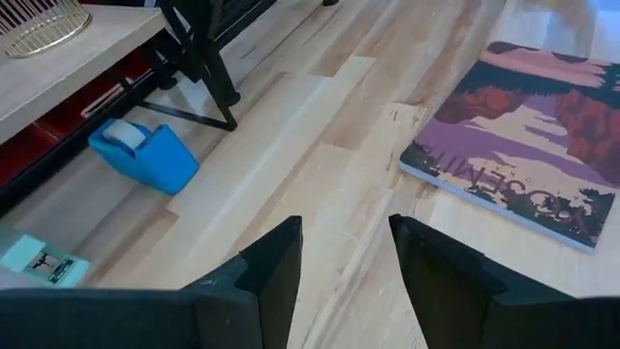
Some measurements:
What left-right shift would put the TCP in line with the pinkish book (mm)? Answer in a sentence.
The off-center distance of the pinkish book from the gripper centerline is 172 mm to the right.
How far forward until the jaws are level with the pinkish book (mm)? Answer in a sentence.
The along-axis distance from the fingertips to the pinkish book works out to 177 mm.
